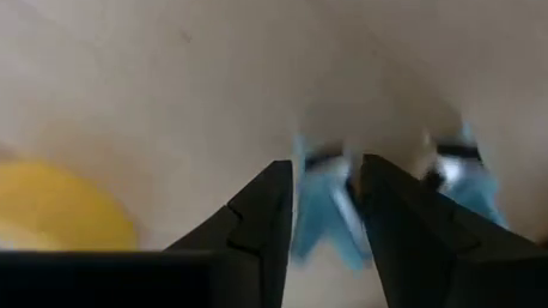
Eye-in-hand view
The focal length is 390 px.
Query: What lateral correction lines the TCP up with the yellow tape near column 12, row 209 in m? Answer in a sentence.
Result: Centering the tool tip on the yellow tape near column 12, row 209 calls for a sideways translation of 0.088 meters to the left.
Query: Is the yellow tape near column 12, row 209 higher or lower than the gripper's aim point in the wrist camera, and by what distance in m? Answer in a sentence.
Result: In the tool frame, the up-or-down offset from the tool line to the yellow tape near column 12, row 209 is 0.010 meters down.
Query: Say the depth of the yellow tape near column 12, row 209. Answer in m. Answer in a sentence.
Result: In this image, the depth of the yellow tape near column 12, row 209 is roughly 0.107 meters.
